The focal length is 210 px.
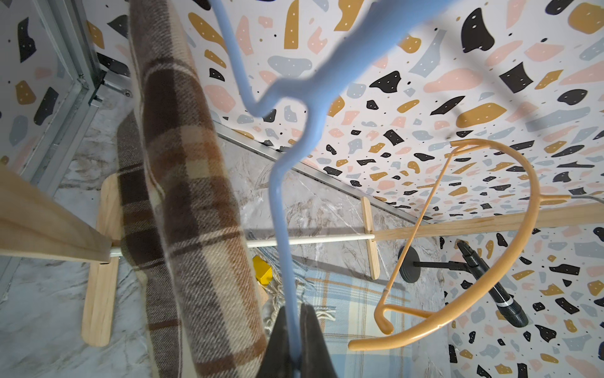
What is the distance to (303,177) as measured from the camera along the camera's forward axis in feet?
1.758

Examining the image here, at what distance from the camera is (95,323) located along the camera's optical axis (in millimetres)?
278

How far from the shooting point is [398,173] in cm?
56.3

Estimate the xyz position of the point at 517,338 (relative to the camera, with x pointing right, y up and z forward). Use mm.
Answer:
(709, -426, 680)

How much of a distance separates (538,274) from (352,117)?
819 millimetres

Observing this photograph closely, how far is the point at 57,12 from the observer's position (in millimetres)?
260

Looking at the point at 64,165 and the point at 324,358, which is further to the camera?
the point at 64,165

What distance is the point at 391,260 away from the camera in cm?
66.2

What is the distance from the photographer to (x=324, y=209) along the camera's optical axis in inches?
21.70

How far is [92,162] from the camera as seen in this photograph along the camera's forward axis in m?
0.318

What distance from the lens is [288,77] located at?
0.331 meters

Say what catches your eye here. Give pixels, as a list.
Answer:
- orange hanger [535,196]
- blue hanger [283,229]
- brown scarf [183,196]

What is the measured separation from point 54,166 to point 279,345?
0.412 m

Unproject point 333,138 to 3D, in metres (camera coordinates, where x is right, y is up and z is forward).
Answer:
(0.077, 0.118, 0.457)

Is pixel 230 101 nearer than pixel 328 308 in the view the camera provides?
Yes

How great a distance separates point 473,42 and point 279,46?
24.3 centimetres

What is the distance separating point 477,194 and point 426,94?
0.449m

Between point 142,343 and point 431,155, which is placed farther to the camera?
point 431,155
